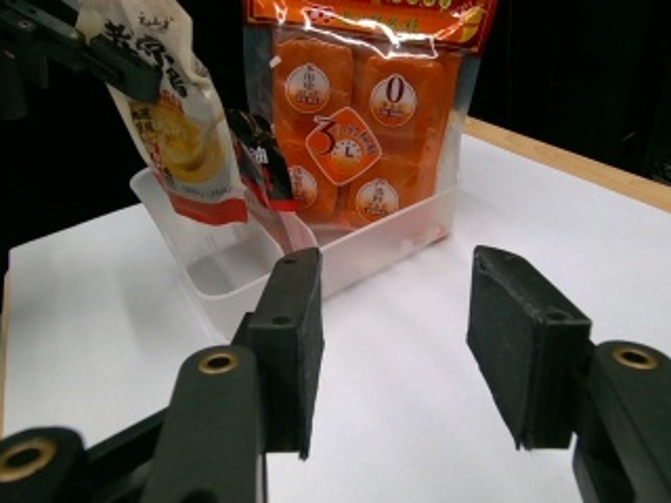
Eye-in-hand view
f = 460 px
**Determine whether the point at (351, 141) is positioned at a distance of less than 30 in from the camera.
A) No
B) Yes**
B

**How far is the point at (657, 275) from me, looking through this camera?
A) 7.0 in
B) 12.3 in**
B

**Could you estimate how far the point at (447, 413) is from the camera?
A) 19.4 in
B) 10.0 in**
B

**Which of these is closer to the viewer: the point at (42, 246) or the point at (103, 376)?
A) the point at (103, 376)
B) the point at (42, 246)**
A

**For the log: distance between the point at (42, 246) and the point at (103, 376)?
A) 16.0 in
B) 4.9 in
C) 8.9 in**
C

